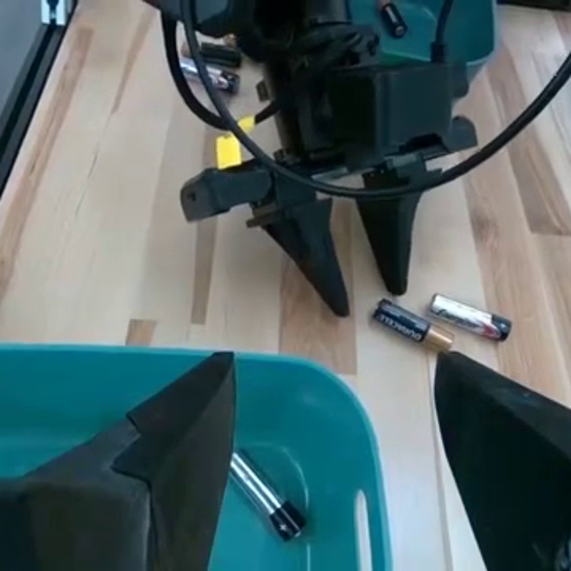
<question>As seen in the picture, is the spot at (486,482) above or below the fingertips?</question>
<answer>Below.</answer>
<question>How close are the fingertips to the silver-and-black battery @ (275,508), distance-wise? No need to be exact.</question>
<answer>Around 16 centimeters.</answer>
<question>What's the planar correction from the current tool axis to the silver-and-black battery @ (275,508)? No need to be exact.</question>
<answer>Left by 2 centimeters, down by 13 centimeters.</answer>
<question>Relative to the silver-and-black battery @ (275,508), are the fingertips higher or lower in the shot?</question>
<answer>Higher.</answer>
